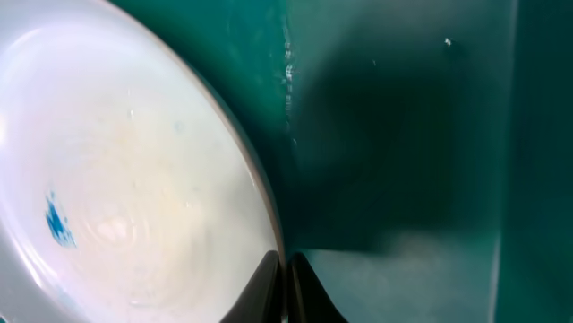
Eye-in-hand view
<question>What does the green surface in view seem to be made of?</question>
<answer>Smooth, slightly glossy plastic or painted material</answer>
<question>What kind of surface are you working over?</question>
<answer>It is a dark green, slightly shiny surface with some small marks on it.</answer>
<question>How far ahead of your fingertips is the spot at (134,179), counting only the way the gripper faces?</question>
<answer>roughly 2.8 cm</answer>
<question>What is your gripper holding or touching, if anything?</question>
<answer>It seems to be at the rim of a white plate</answer>
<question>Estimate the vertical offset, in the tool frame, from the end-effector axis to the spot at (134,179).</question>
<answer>1.7 cm up</answer>
